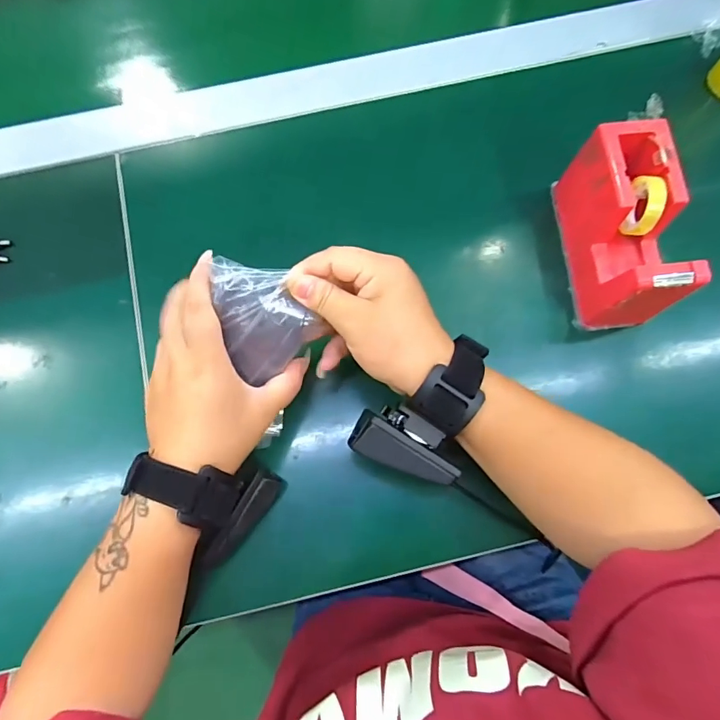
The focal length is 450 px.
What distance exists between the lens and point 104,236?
38.6cm

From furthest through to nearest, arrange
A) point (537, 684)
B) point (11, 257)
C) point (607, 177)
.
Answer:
point (11, 257), point (607, 177), point (537, 684)

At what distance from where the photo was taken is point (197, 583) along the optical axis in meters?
0.298

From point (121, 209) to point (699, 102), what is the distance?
55.4 centimetres

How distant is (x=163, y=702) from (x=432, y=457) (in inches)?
35.56

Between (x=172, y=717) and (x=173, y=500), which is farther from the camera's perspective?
(x=172, y=717)

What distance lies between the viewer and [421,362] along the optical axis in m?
0.256

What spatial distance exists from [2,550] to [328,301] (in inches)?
11.98

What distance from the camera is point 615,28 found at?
45.3 cm

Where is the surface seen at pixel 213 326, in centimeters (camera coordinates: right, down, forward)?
(-8.8, -2.0, 26.9)

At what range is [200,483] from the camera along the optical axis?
0.251 metres

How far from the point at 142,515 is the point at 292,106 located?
38.3 centimetres

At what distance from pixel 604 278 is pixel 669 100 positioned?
0.885 ft

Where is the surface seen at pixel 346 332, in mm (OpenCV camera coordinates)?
(-8, -16, 270)

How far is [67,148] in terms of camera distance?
0.417 metres

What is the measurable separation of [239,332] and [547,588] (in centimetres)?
36.9

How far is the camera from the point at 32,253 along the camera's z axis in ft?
1.248

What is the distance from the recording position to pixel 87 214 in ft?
1.270

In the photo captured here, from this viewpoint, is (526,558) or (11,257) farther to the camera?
(526,558)

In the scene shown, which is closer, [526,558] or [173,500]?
[173,500]

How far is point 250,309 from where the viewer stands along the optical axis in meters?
0.270

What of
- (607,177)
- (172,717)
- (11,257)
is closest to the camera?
(607,177)

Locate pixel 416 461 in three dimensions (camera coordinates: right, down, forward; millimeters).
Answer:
(36, 64, 284)
